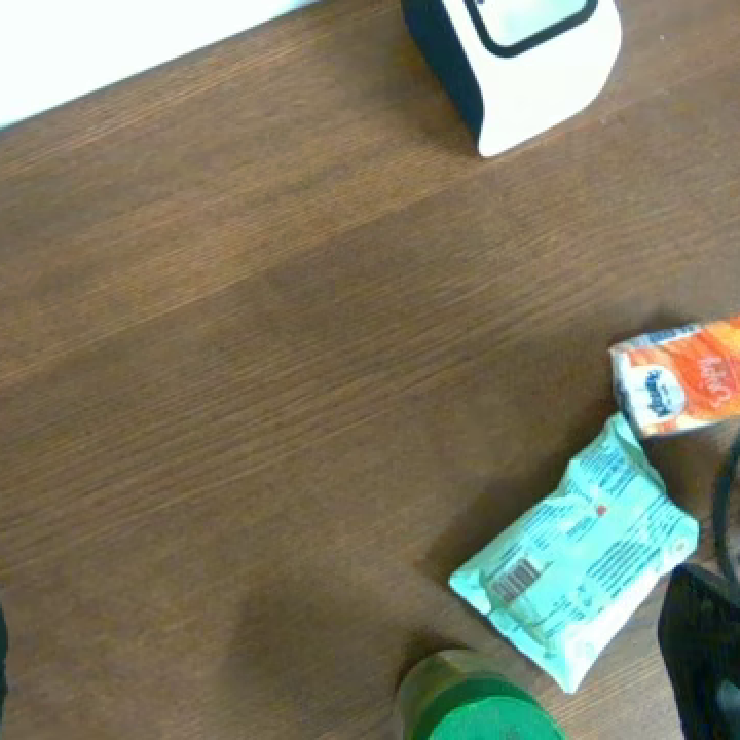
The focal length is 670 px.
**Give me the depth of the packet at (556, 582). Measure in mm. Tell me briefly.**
From where the picture was taken, the packet at (556, 582) is about 340 millimetres away.

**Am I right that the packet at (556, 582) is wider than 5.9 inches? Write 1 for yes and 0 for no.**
0

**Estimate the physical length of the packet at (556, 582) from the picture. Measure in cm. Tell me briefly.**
Physically, the packet at (556, 582) is about 11.2 centimetres in length.

